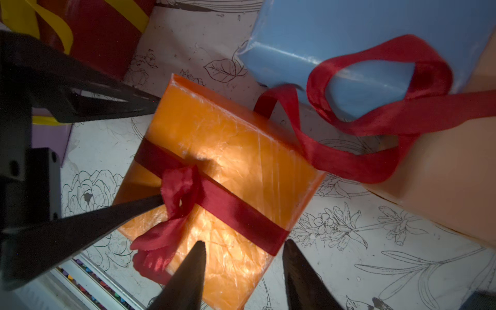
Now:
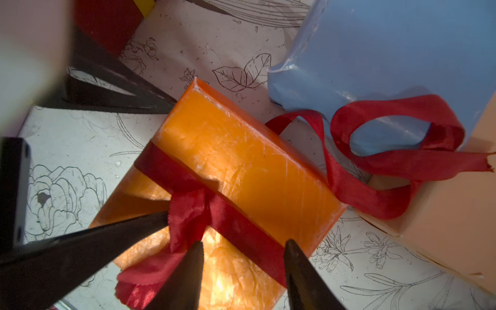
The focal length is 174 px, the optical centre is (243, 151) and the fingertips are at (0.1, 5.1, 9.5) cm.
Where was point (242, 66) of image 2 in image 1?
[230, 56]
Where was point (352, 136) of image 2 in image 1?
[331, 100]
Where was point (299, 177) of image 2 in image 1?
[272, 149]
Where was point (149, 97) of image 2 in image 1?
[137, 100]
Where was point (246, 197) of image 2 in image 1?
[225, 174]
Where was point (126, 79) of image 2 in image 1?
[110, 88]
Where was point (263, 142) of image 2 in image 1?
[235, 122]
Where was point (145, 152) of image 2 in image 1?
[141, 147]
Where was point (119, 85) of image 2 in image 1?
[109, 94]
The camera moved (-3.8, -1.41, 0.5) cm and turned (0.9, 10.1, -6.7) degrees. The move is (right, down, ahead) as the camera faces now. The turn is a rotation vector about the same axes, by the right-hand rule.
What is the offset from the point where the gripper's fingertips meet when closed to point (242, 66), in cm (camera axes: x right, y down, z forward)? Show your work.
In image 1: (230, 56)
Lens distortion: small
Without the rotation = (230, 56) rotated by (-0.9, -10.1, 6.7) degrees = (210, 55)
Shift in x = 210 - 242 = -32 px
Pixels from centre = 210 - 243 = -33 px
Depth = (focal length * move right - pixels from centre * move ahead) / shift = (174 * (-3.8) - (-33) * 0.5) / (-32) = (-661.2 - (-16.5)) / (-32) = -644.7 / (-32) = 20.1 cm
Right of the camera: about -0.1 cm
Down from the camera: about -9.2 cm
Offset = (right, down, depth) - fingertips = (-0.1, -9.2, 20.1) - (0.1, 5.1, 9.5) = (-0.2, -14.3, 10.6) cm
Between the fingers? no
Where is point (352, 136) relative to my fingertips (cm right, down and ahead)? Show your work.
In image 1: (331, 100)
Lens distortion: small
Without the rotation = (331, 100) rotated by (-0.9, -10.1, 6.7) degrees = (300, 115)
Shift in x = 300 - 352 = -52 px
Pixels from centre = 300 - 243 = 57 px
Depth = (focal length * move right - pixels from centre * move ahead) / shift = (174 * (-3.8) - 57 * 0.5) / (-52) = (-661.2 - 28.5) / (-52) = -689.7 / (-52) = 13.3 cm
Right of the camera = (x - centre x) * depth / focal length = (352 - 243) * 13.3 / 174 = 8.3 cm
Down from the camera = (y - centre y) * depth / focal length = (136 - 151) * 13.3 / 174 = -1.1 cm
Offset = (right, down, depth) - fingertips = (8.3, -1.1, 13.3) - (0.1, 5.1, 9.5) = (8.2, -6.2, 3.8) cm
Between the fingers? no
